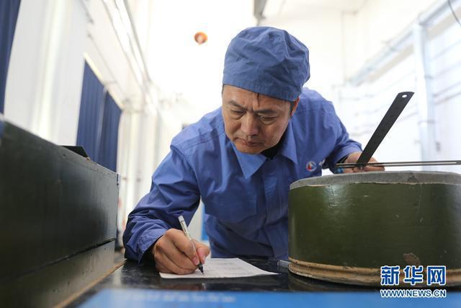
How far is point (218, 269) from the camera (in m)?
0.797
